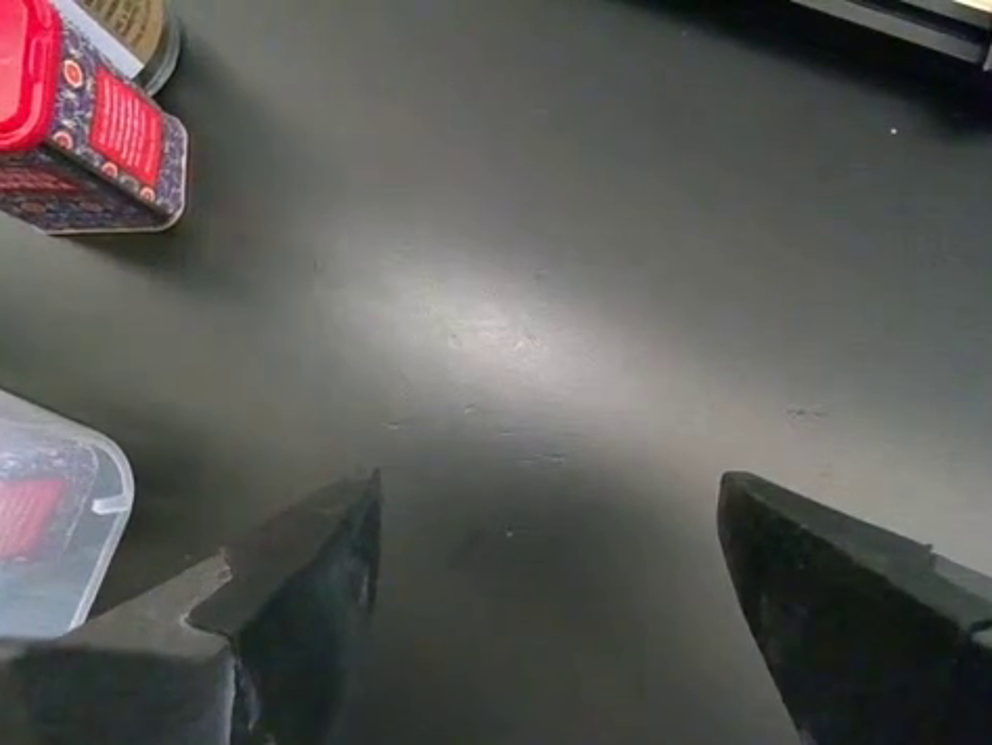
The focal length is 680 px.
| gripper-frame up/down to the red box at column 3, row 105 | up: 6.2 cm |
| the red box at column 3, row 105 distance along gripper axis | 11.0 cm |
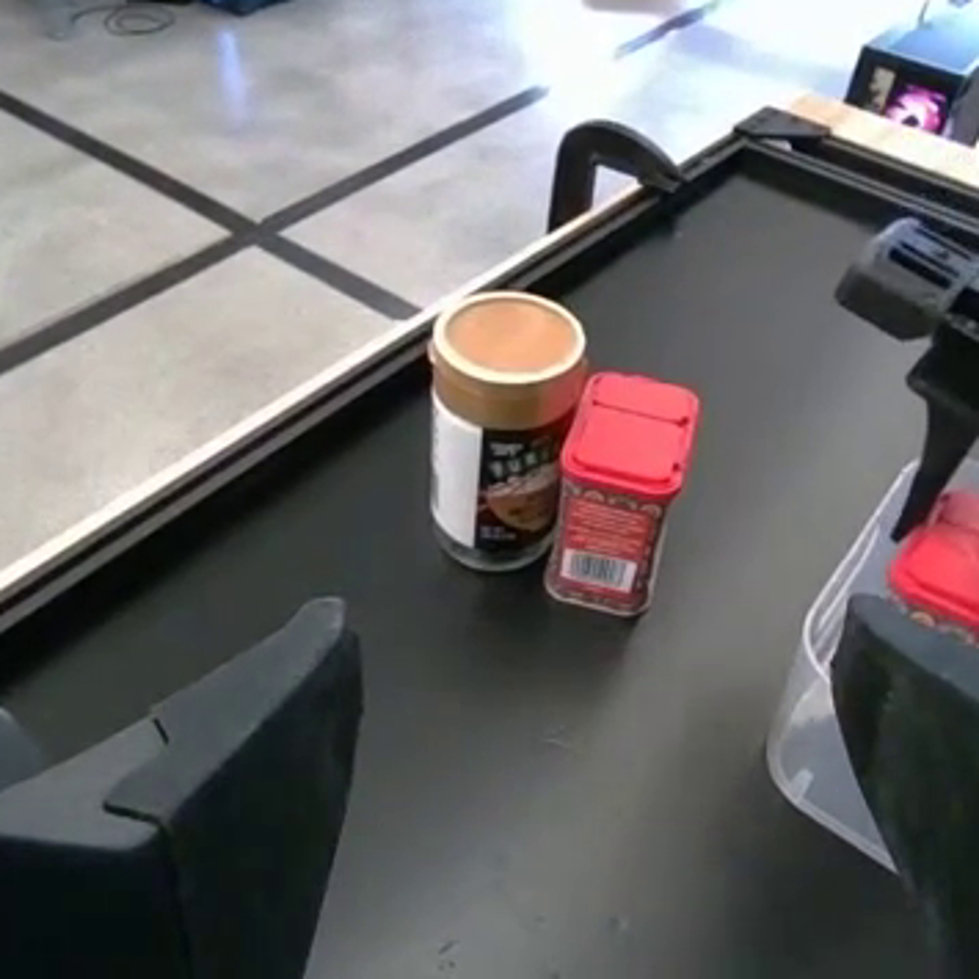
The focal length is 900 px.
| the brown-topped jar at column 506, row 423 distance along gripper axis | 26.3 cm |
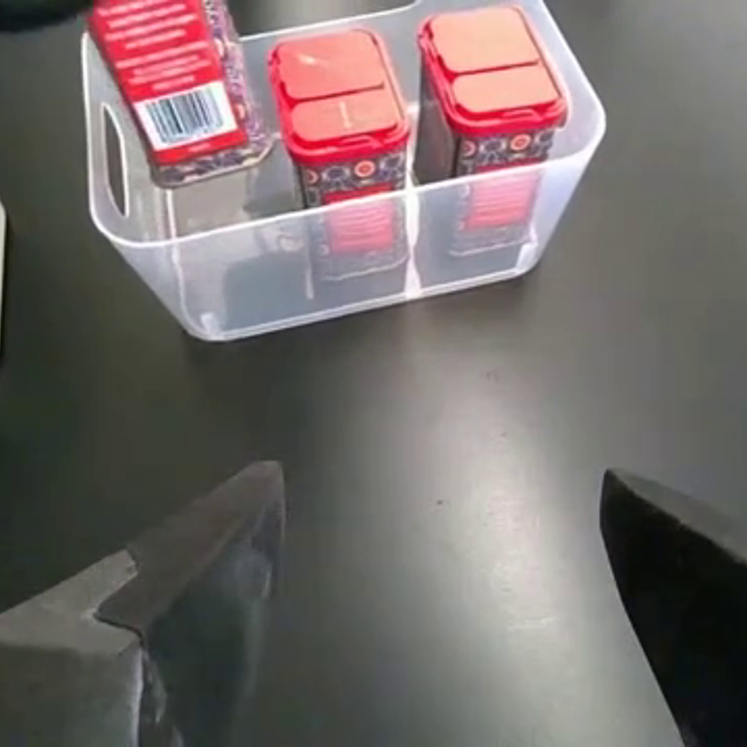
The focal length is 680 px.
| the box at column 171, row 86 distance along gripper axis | 15.4 cm |
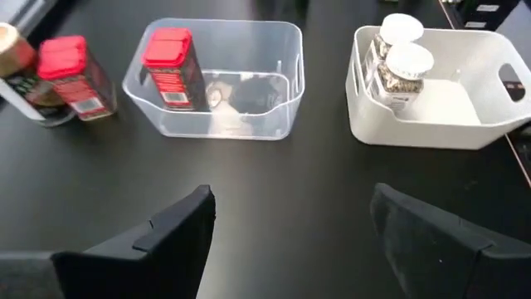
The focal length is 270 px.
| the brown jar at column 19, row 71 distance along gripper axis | 22.3 cm |
